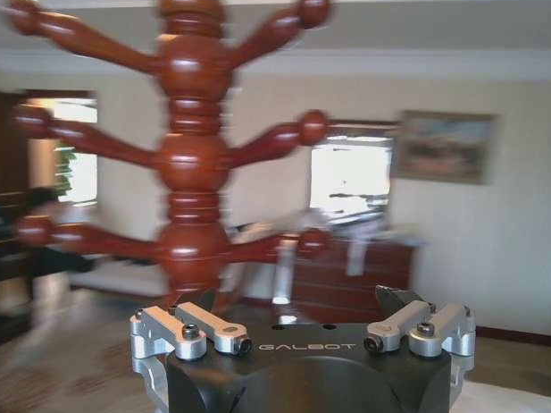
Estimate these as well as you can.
**Question:** Are the camera and the red-brown coat stand @ (194, 164) less than 0.6 m apart?
**Answer:** yep

**Question:** Estimate the distance that separates the point at (497, 167) and the red-brown coat stand @ (194, 164). Round it.
**Answer:** 3.3 m

**Question:** What distance is the point at (497, 167) from the camera at? Round it.
**Answer:** 2.9 m

**Question:** Camera-to-point at (288, 163) range? Round it.
**Answer:** 3.3 m

**Question:** Quick one: depth of the point at (446, 121)? Round it.
**Answer:** 3.0 m

**Question:** Between the point at (73, 174) and the point at (288, 163), what's the distance? Round it.
**Answer:** 2.3 m

